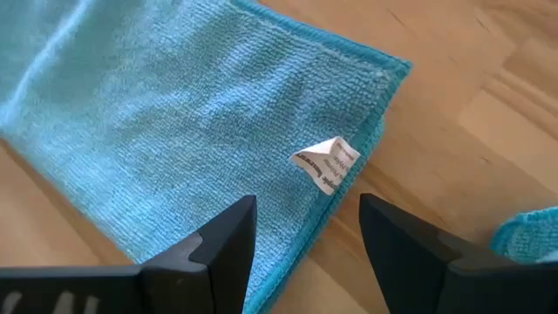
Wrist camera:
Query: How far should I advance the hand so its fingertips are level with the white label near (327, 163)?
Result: 1.2 centimeters in the pointing direction.
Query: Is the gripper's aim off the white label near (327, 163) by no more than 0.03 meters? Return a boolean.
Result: True
